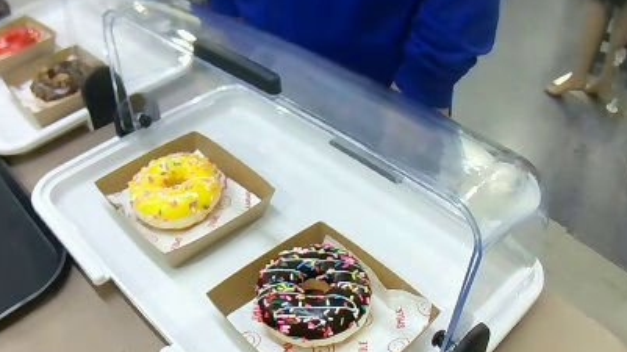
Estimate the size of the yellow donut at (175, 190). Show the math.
Physical size ≈ 9.1 cm
Opposite edges: (130, 191), (221, 191)
Apparent size = 221 - 130 = 91 px
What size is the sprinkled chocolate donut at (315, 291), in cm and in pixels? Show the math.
Physical size ≈ 9.0 cm
Opposite edges: (258, 305), (369, 285)
Apparent size = √((369 - 258)² + (305 - 285)²) = 113 px
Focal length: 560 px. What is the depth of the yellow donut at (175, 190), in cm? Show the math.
Distance from the camera = focal length · physical size / apparent size = 560 · 9.1 / 91 = 56.0 cm
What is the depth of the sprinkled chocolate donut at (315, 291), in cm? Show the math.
Distance from the camera = focal length · physical size / apparent size = 560 · 9.0 / 113 = 44.6 cm
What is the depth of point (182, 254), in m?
0.508
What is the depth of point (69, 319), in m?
0.484
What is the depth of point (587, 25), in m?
2.110
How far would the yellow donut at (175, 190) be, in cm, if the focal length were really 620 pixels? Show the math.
Distance from the camera = focal length · physical size / apparent size = 620 · 9.1 / 91 = 62.0 cm
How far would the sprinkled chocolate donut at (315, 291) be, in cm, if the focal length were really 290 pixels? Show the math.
Distance from the camera = focal length · physical size / apparent size = 290 · 9.0 / 113 = 23.1 cm
